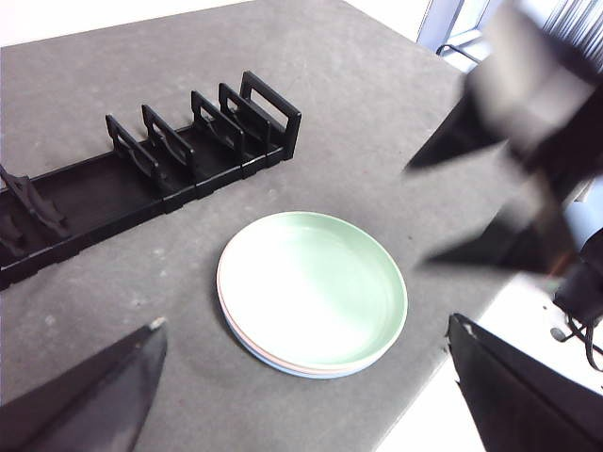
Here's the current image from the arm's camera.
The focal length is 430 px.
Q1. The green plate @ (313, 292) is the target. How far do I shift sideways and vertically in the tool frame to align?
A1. 4 millimetres to the right, 172 millimetres down.

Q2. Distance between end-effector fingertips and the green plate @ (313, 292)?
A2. 371 millimetres.

